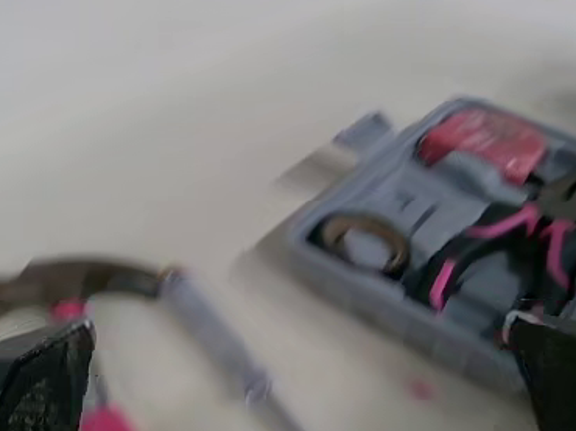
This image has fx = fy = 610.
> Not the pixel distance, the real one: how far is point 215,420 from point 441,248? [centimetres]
around 12.9 centimetres
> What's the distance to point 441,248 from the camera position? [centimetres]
around 27.2 centimetres
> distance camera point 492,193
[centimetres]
around 31.8 centimetres
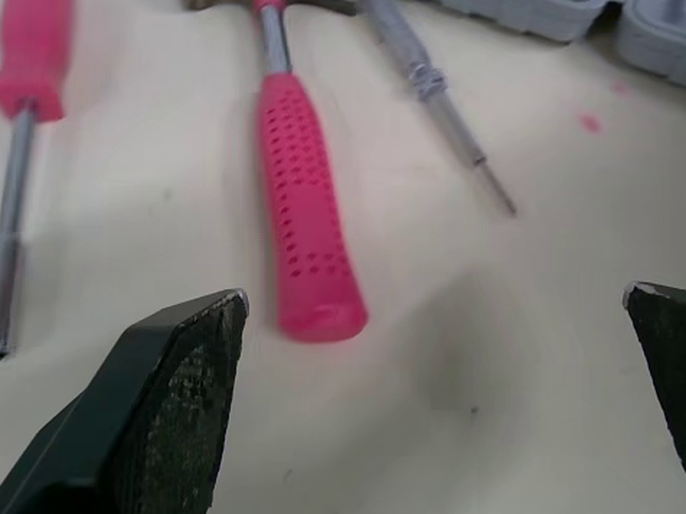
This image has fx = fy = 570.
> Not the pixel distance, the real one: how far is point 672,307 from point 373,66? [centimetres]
around 15.0 centimetres
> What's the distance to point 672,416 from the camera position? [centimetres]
around 8.5 centimetres
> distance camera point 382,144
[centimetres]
around 18.3 centimetres
